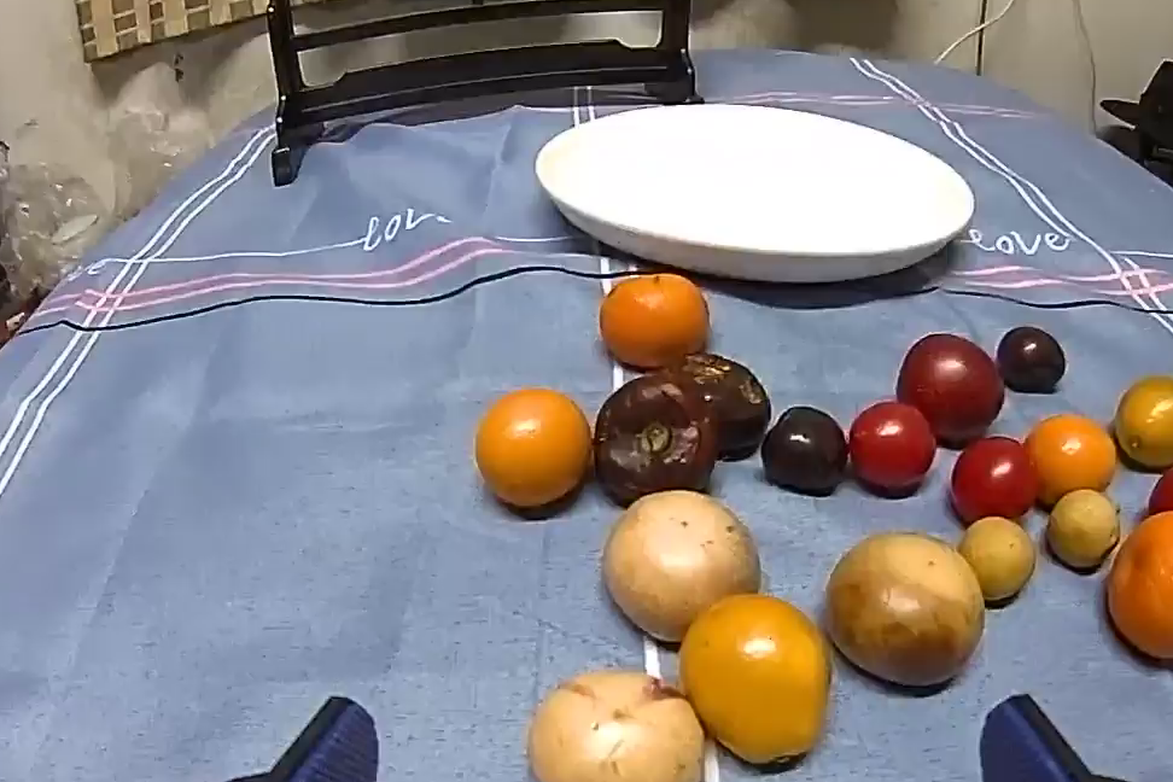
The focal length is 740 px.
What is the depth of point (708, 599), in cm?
19.4
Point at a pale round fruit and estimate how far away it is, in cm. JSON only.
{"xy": [614, 748], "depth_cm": 15.6}
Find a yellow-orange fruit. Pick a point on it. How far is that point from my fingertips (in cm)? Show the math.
Where the fingertips would meet: pixel (674, 682), depth ≈ 13.1 cm
Yellow-orange fruit: pixel (756, 676), depth ≈ 16.6 cm
Ahead = object depth - fingertip depth = 16.6 - 13.1 = 3.5 cm
Right of the fingertips ≈ 1.9 cm
Down from the fingertips ≈ 0.8 cm
Straight-line distance = √(ahead² + right² + down²) = √(3.5² + 1.9² + 0.8²) = 4.1 cm
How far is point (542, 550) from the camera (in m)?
0.230
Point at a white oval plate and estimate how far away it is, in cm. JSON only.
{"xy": [756, 187], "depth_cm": 44.0}
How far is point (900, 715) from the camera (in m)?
0.188
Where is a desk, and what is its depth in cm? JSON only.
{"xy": [73, 497], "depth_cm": 23.4}
